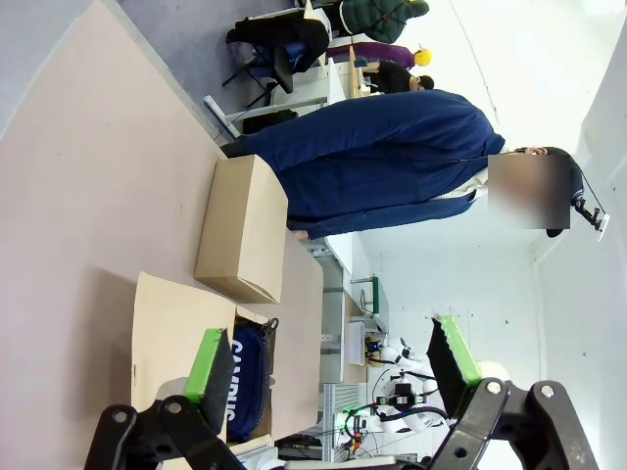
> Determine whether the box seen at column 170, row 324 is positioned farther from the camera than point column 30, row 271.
Yes.
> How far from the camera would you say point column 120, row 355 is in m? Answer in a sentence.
The distance from the camera to point column 120, row 355 is 0.399 meters.
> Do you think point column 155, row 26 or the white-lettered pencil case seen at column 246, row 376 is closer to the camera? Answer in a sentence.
In the comparison between point column 155, row 26 and the white-lettered pencil case seen at column 246, row 376, the closer to the camera is the white-lettered pencil case seen at column 246, row 376.
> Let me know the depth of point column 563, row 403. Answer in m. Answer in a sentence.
The distance between the lens and point column 563, row 403 is 0.076 meters.
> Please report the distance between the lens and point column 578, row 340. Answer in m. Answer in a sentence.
From the lens, point column 578, row 340 is about 2.172 meters away.
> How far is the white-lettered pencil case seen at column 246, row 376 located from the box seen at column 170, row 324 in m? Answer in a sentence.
Going straight from the white-lettered pencil case seen at column 246, row 376 to the box seen at column 170, row 324 covers 0.252 meters.
